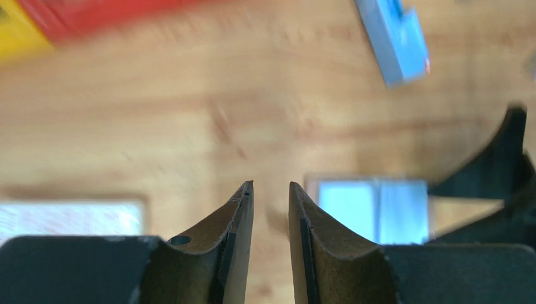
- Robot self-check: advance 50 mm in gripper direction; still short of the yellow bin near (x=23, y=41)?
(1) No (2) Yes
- 2
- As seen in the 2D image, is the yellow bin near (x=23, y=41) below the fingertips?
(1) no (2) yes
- 1
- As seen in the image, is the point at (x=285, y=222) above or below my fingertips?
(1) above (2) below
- 2
